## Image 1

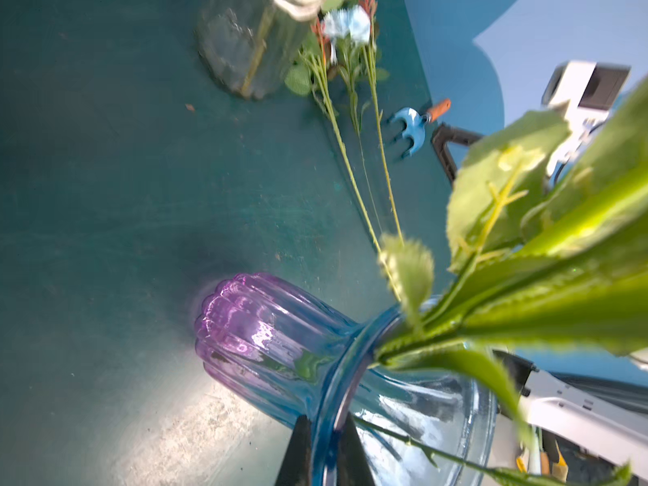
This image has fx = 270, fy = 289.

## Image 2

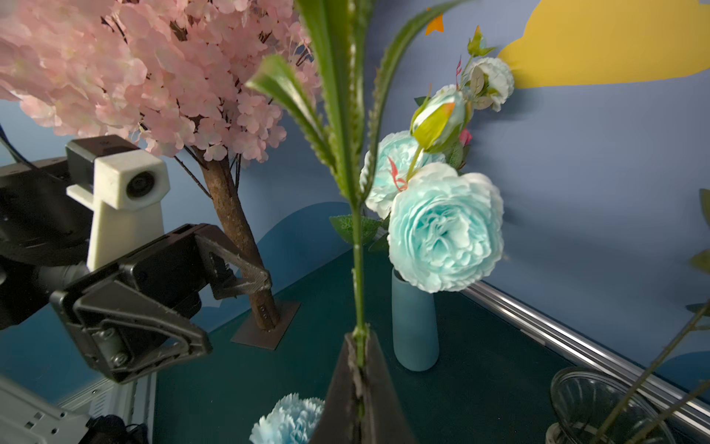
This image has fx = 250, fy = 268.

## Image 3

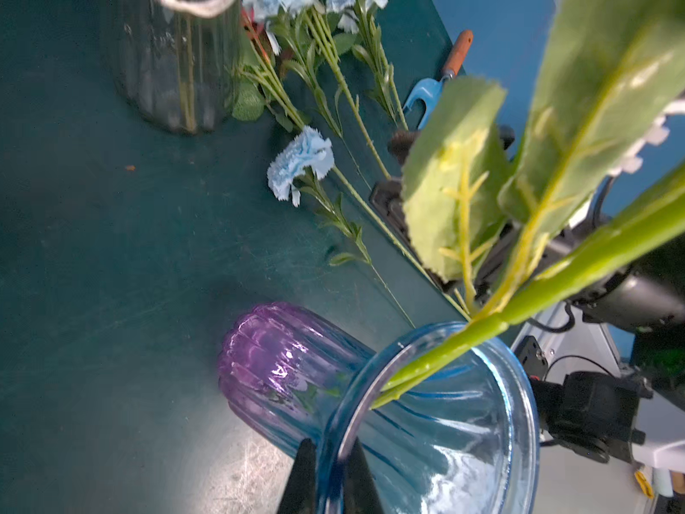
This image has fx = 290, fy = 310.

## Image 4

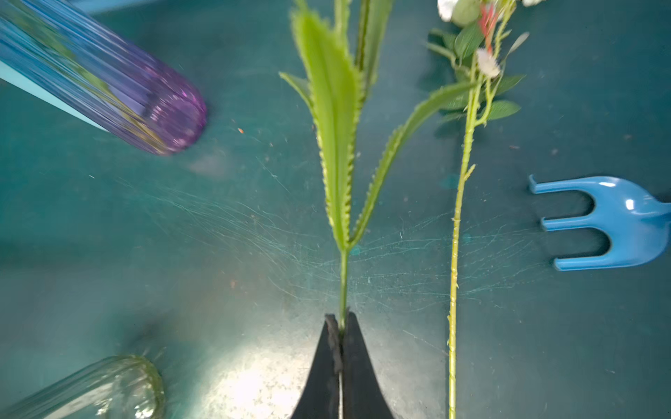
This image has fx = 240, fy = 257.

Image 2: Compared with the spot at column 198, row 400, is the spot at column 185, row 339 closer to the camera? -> yes
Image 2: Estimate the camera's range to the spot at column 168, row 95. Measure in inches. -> About 13.5 inches.
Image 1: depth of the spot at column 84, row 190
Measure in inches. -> Close to 9.2 inches.
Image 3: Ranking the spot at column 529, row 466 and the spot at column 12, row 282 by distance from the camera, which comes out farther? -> the spot at column 12, row 282
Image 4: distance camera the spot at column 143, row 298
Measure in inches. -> 11.0 inches.
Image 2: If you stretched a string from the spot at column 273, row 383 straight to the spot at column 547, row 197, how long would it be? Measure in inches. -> Just about 26.3 inches.
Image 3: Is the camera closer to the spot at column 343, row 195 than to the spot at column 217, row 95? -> no
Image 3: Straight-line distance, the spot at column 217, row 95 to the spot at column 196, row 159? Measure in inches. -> About 2.7 inches.
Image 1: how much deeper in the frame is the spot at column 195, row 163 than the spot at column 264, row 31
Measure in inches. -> By about 1.8 inches.
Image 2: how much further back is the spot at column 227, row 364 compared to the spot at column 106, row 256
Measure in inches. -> Roughly 18.0 inches farther from the camera.
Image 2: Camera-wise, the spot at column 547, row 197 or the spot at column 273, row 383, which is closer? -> The spot at column 547, row 197 is nearer.
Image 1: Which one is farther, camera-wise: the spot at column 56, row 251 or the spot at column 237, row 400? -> I think the spot at column 237, row 400.
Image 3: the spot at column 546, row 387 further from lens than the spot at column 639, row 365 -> yes
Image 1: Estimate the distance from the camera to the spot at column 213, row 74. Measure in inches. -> Close to 12.0 inches.
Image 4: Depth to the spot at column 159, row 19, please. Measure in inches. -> Approximately 15.6 inches.
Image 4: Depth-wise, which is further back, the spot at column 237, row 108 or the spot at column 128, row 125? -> The spot at column 237, row 108, it's more distant.
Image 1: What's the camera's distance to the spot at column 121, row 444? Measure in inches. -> Its depth is about 9.1 inches.
